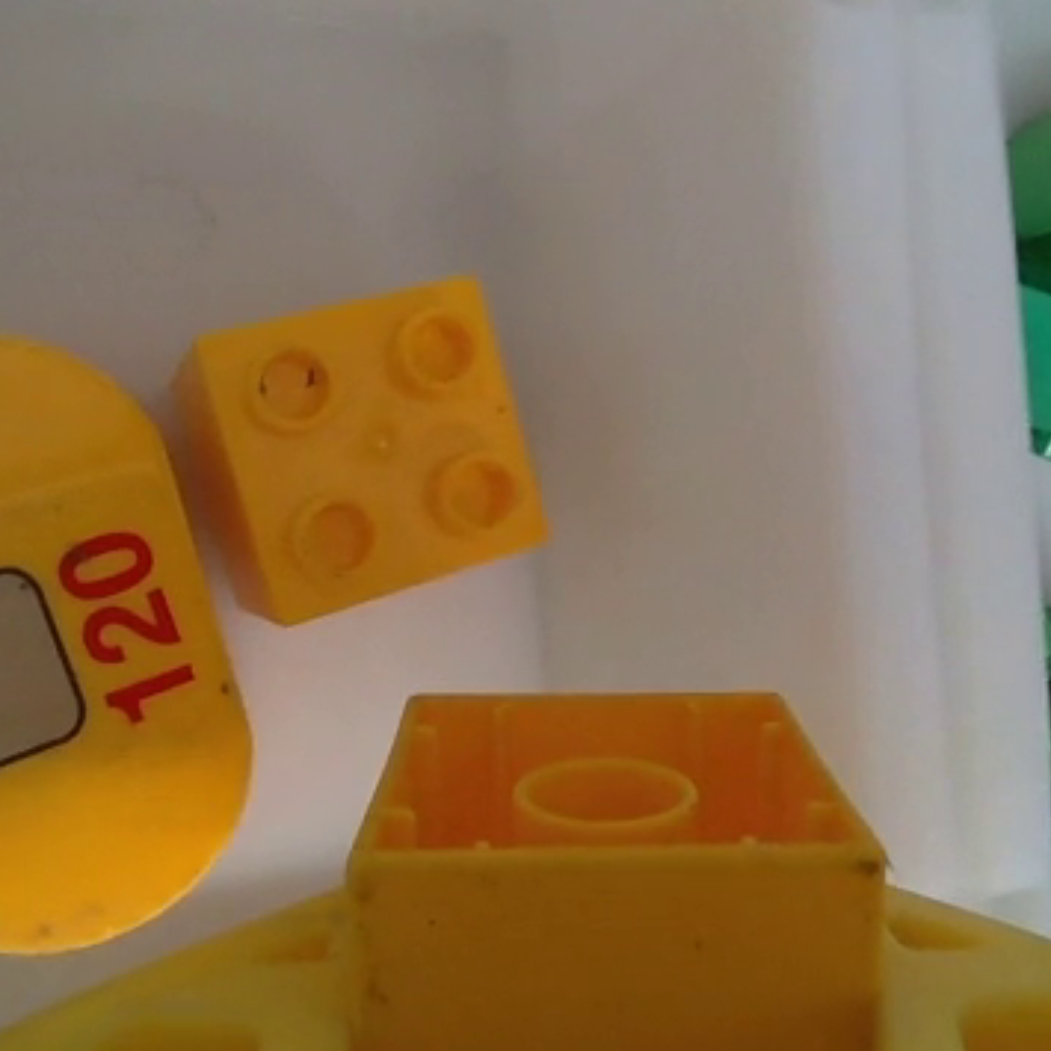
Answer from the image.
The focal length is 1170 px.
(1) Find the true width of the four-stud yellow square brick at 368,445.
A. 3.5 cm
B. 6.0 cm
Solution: A
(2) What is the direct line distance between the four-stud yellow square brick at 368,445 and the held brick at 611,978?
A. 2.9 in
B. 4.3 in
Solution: A
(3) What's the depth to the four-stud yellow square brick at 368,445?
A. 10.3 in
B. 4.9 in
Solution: B
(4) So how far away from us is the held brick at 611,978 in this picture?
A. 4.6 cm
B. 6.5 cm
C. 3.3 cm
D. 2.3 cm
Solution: B
